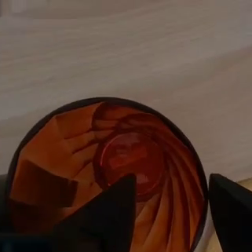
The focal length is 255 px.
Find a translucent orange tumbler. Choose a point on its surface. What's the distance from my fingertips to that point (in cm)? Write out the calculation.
Where the fingertips would meet: pixel (177, 188), depth ≈ 11.0 cm
Translucent orange tumbler: pixel (82, 157), depth ≈ 12.5 cm
Ahead = object depth − fingertip depth = 12.5 − 11.0 = 1.5 cm
Right of the fingertips ≈ -4.5 cm
Down from the fingertips ≈ -1.2 cm
Straight-line distance = √(ahead² + right² + down²) = √(1.5² + (-4.5)² + (-1.2)²) = 4.9 cm
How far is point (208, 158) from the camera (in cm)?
23.0
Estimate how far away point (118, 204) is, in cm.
7.5
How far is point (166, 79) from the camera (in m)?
0.224
